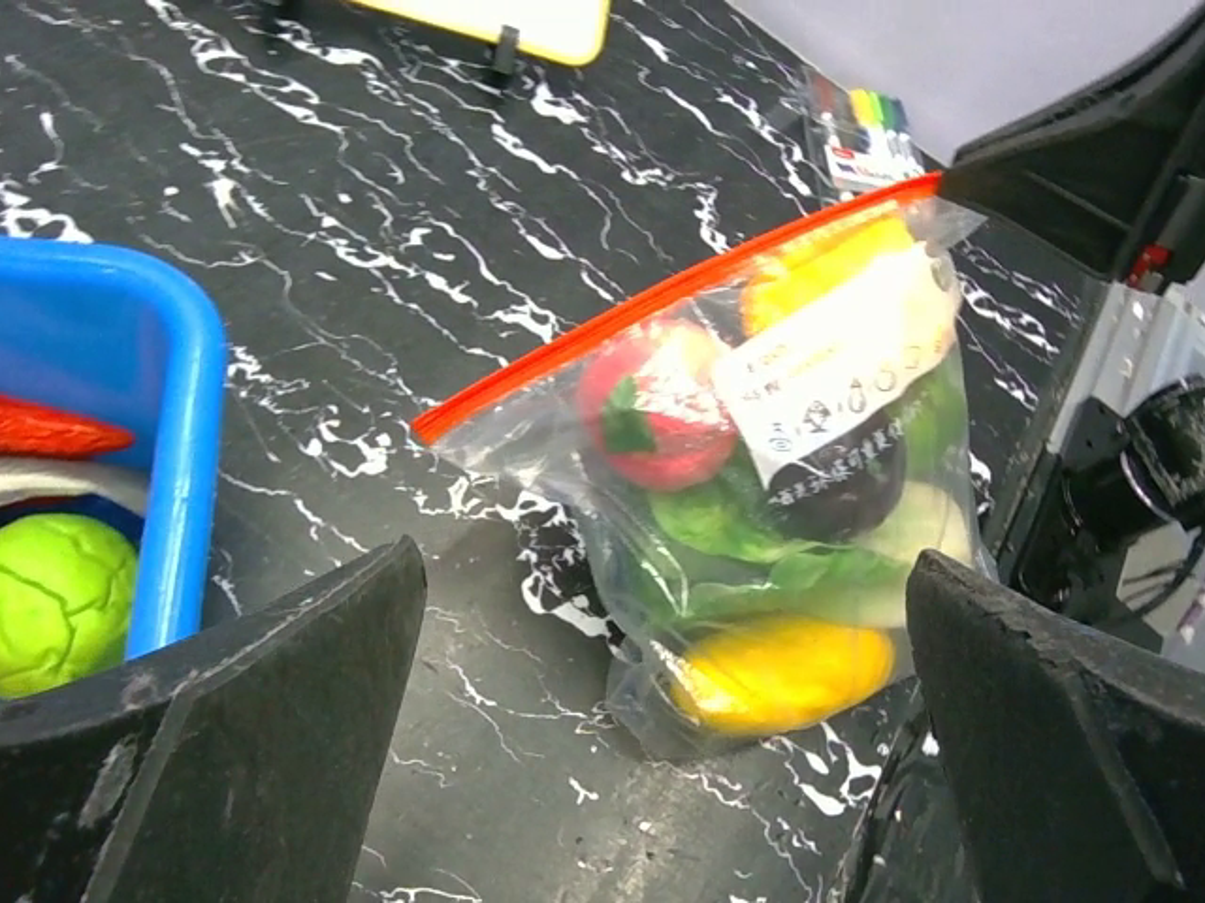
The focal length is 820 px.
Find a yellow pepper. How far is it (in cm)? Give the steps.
Position in the image: (787, 668)
Edge pixels: (770, 618), (797, 728)
Apparent size = sqrt((797 - 770)**2 + (728 - 618)**2) = 113 px
True size ~ 4.9 cm
Depth = focal length * true size / apparent size = 820 * 4.9 / 113 = 35.6 cm
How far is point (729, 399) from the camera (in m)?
0.314
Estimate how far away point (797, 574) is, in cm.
32.7
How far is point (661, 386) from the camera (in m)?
0.320
